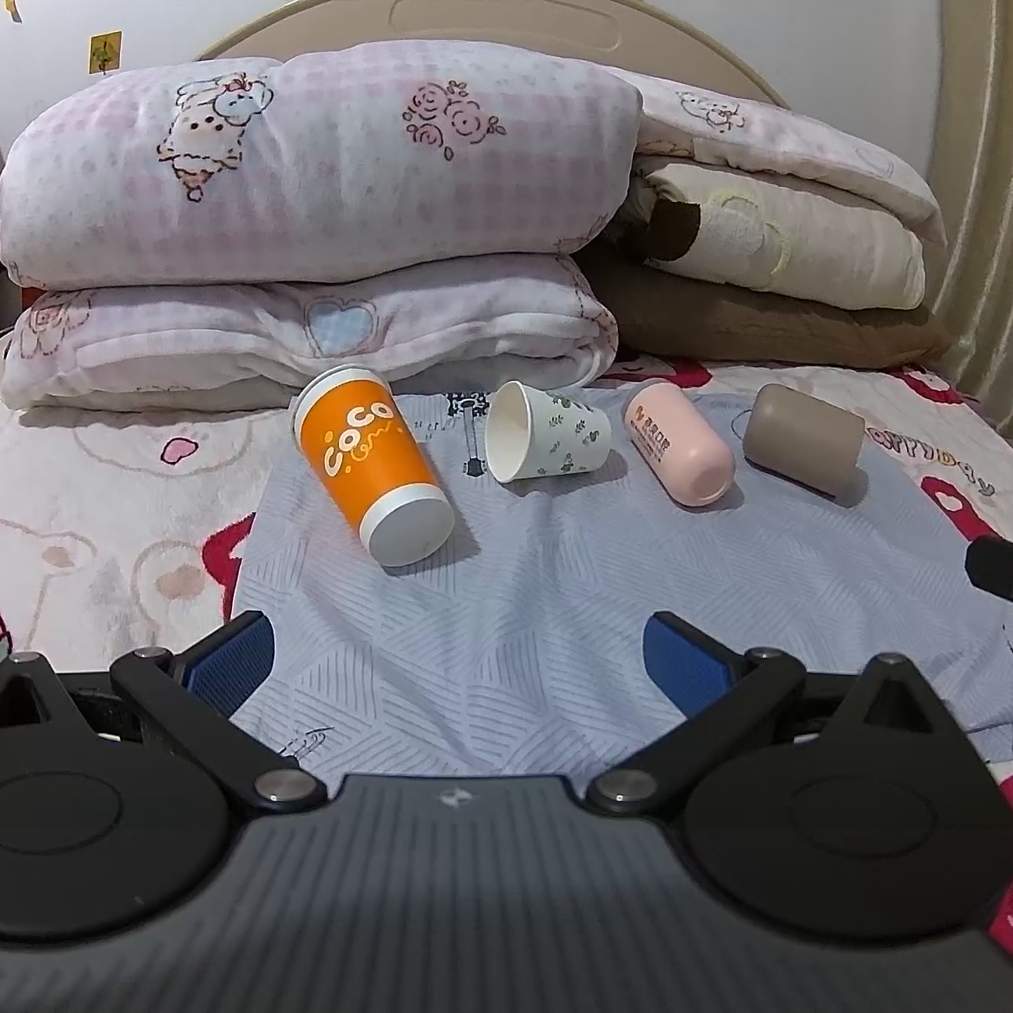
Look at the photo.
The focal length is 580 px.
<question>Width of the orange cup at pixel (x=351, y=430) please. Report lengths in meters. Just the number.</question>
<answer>0.064</answer>
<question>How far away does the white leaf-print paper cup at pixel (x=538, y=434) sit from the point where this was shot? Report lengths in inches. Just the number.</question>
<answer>15.4</answer>
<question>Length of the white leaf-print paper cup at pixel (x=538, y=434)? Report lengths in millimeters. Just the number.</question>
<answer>93</answer>
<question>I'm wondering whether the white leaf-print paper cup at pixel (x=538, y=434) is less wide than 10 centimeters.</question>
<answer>Yes.</answer>
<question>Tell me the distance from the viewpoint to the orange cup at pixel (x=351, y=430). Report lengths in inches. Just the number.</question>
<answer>14.5</answer>
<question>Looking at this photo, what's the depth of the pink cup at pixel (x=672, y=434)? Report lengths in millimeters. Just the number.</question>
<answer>411</answer>
